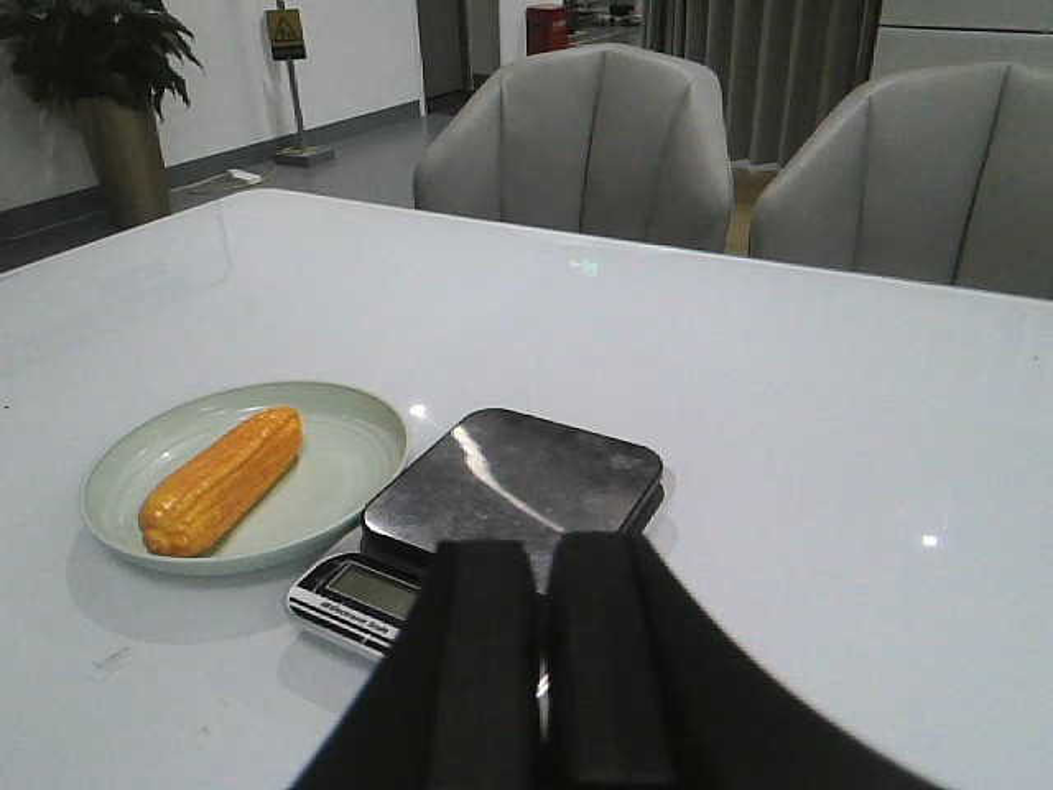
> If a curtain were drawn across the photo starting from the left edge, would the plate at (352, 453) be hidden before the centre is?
yes
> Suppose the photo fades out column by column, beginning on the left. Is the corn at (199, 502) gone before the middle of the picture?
yes
